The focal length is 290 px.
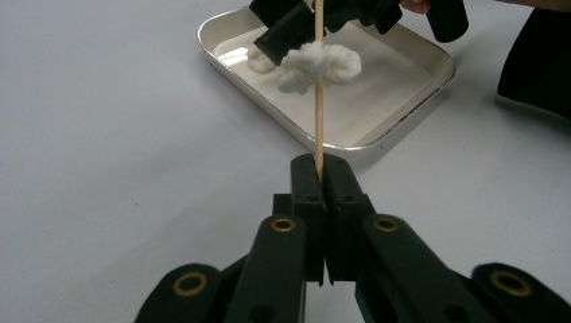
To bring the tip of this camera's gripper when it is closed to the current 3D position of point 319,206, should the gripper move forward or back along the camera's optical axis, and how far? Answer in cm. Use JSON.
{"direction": "back", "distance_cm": 3.8}

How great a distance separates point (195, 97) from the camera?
190 millimetres

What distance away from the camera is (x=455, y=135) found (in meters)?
0.199

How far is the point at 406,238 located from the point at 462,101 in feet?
0.670

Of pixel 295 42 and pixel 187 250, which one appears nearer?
pixel 187 250

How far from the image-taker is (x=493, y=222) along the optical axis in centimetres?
16.1

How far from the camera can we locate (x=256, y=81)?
203mm

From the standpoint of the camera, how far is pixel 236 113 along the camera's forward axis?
0.610 ft

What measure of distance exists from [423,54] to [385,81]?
0.150ft

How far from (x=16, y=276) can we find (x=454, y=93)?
0.928 ft

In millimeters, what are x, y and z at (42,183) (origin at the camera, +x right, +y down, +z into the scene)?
(-120, 11, 143)

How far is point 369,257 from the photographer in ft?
0.202

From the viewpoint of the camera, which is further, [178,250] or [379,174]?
[379,174]

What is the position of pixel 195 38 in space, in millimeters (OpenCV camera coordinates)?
(-70, -97, 228)

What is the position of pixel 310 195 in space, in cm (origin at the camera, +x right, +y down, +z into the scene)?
(0.7, 0.9, 7.9)

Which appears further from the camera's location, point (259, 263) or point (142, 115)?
point (142, 115)

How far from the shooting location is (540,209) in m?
0.170

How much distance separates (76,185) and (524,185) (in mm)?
256

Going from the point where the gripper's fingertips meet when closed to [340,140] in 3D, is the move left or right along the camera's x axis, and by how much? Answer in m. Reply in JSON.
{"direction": "right", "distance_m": 0.024}

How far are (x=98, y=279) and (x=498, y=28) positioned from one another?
0.395 metres

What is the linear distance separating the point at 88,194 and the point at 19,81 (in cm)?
10.2

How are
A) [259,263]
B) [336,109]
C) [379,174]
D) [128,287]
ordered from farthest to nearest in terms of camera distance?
[336,109] → [379,174] → [128,287] → [259,263]

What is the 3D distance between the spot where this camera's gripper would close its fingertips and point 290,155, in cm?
6.0

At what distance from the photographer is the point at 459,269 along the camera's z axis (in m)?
0.143

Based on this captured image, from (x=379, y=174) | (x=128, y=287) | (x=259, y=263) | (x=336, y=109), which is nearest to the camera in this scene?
(x=259, y=263)

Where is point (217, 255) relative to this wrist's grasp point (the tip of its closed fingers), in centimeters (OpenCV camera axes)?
(-4.1, 3.5, 2.0)

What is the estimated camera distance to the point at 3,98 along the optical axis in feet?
0.559
